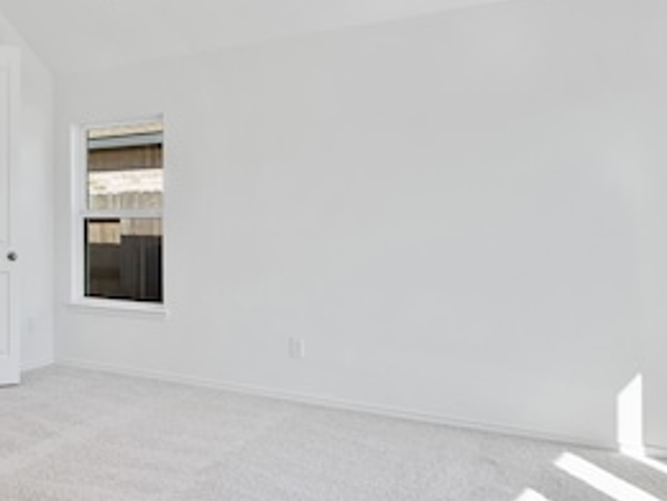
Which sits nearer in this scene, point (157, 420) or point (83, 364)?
point (157, 420)

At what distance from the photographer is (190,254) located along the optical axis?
497cm

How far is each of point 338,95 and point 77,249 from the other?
2.45 m

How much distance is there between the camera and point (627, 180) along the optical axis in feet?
13.5

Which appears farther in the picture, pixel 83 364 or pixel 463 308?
pixel 83 364

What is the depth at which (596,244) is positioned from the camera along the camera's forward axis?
416 centimetres

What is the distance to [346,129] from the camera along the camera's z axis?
4.55m

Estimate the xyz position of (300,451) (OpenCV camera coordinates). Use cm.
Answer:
(-22, 105, 377)

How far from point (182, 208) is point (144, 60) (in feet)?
3.93

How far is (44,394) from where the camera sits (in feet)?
14.5

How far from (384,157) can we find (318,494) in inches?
83.7

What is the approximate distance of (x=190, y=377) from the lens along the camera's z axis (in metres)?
4.99

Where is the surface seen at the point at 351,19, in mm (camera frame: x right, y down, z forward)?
(71, -1471, 4444)

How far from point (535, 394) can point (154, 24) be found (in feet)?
11.0

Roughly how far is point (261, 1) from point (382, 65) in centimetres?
86

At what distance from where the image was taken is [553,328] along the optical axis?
4257 millimetres

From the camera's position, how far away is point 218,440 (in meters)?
3.81

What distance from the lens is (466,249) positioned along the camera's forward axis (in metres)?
4.37

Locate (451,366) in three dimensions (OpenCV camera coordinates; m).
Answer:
(0.61, 0.67, 4.43)

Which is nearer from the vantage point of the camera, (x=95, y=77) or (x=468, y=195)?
(x=468, y=195)

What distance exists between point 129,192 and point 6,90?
49.6 inches
